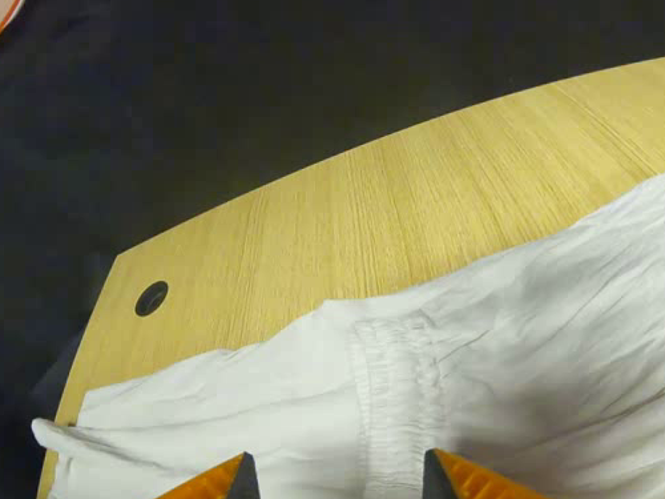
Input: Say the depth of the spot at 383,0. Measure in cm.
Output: Its depth is about 30.9cm.
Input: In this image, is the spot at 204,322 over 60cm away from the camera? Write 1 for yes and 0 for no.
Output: 0
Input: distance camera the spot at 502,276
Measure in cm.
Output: 25.5cm from the camera.
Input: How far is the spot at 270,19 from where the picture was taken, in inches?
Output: Close to 12.5in.
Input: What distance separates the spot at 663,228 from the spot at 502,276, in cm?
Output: Somewhere around 11.2cm.
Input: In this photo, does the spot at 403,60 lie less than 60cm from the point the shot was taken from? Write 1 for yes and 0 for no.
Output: 1
